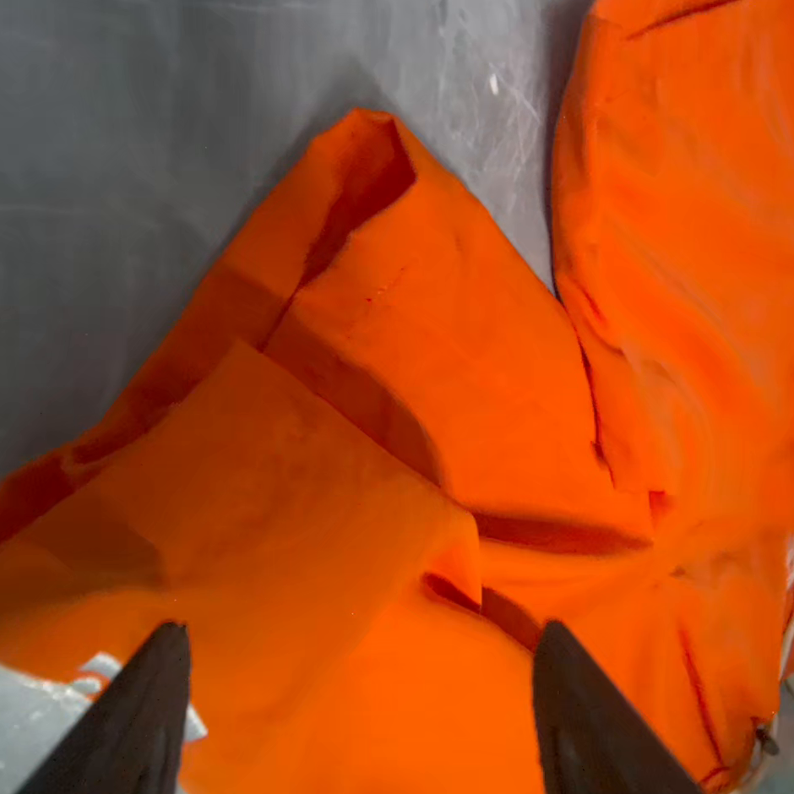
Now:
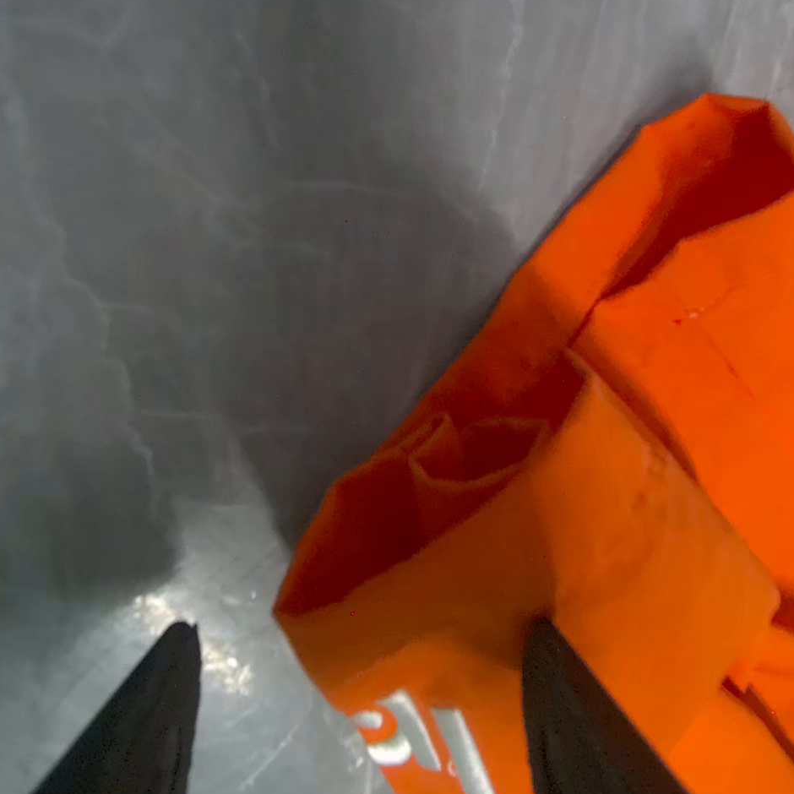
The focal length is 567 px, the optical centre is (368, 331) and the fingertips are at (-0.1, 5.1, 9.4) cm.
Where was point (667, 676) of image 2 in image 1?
[315, 605]
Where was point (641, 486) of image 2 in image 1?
[276, 450]
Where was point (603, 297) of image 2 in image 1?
[301, 285]
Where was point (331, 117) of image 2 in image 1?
out of view
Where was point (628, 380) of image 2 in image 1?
[338, 353]
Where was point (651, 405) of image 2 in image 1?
[367, 371]
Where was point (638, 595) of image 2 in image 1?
[271, 541]
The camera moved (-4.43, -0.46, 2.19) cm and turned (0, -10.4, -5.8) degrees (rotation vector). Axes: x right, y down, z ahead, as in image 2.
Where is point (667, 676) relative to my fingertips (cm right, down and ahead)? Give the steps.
Match in image 1: (315, 605)
Lens distortion: small
Without the rotation = (315, 605) rotated by (0, 10.4, 5.8) degrees = (391, 602)
Shift in x = 391 - 667 = -276 px
Pixels from centre = 391 - 368 = 23 px
Depth = (focal length * move right - pixels from centre * move ahead) / shift = (567 * (-4.43) - 23 * 2.19) / (-276) = (-2511.81 - 50.37) / (-276) = -2562.18 / (-276) = 9.3 cm
Right of the camera: about 4.9 cm
Down from the camera: about 5.3 cm
Offset = (right, down, depth) - fingertips = (4.9, 5.3, 9.3) - (-0.1, 5.1, 9.4) = (5.0, 0.2, -0.1) cm
If I closed now, would that point be between the fingertips? no
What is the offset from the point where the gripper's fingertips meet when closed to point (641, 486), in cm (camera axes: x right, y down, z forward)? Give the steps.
Match in image 1: (276, 450)
Lens distortion: small
Without the rotation = (276, 450) rotated by (0, 10.4, 5.8) degrees = (368, 444)
Shift in x = 368 - 641 = -273 px
Pixels from centre = 368 - 368 = 0 px
Depth = (focal length * move right - pixels from centre * move ahead) / shift = (567 * (-4.43) - 0 * 2.19) / (-273) = (-2511.81 - 0) / (-273) = -2511.81 / (-273) = 9.2 cm
Right of the camera = (x - centre x) * depth / focal length = (641 - 368) * 9.2 / 567 = 4.4 cm
Down from the camera = (y - centre y) * depth / focal length = (486 - 331) * 9.2 / 567 = 2.5 cm
Offset = (right, down, depth) - fingertips = (4.4, 2.5, 9.2) - (-0.1, 5.1, 9.4) = (4.5, -2.6, -0.2) cm
If I closed now, would that point be between the fingertips? no
